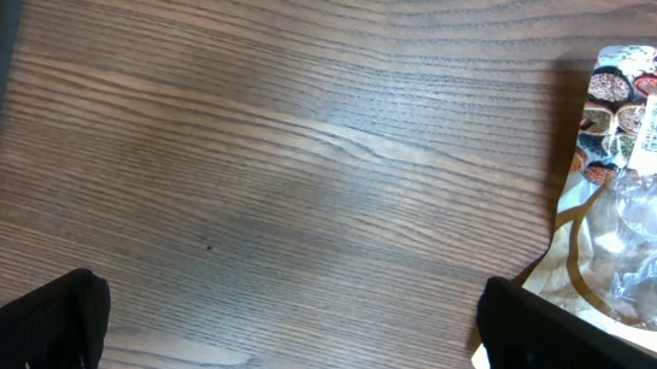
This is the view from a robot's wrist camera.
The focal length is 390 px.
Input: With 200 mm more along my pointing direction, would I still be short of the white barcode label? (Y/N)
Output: N
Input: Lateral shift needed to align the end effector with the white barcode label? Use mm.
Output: That's 191 mm right.
